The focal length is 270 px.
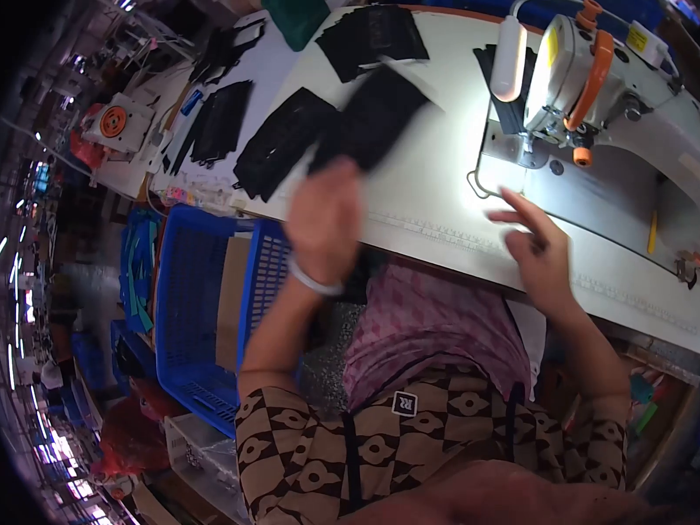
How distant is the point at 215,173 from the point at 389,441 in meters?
0.568

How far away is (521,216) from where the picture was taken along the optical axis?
22.7 cm

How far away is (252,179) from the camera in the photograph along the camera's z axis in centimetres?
41.9

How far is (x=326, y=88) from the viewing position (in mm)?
399

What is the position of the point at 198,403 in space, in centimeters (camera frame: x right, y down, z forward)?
(-52.5, 46.2, 70.8)

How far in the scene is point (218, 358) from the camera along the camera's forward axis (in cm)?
93.2

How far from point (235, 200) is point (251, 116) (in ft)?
0.709

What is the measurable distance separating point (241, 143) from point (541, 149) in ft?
1.809

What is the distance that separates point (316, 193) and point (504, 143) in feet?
0.900

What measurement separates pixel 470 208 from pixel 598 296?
229 millimetres

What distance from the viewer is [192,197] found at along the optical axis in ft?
1.763

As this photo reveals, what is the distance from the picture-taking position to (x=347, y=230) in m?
0.253

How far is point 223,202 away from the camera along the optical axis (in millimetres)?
492

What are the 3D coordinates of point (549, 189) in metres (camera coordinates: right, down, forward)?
(0.269, -0.103, 0.285)

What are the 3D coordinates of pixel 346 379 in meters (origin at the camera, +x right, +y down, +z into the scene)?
(-0.012, 0.249, 0.539)

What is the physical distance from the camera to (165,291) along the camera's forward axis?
71.8 cm

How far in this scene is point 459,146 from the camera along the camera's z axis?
324 millimetres
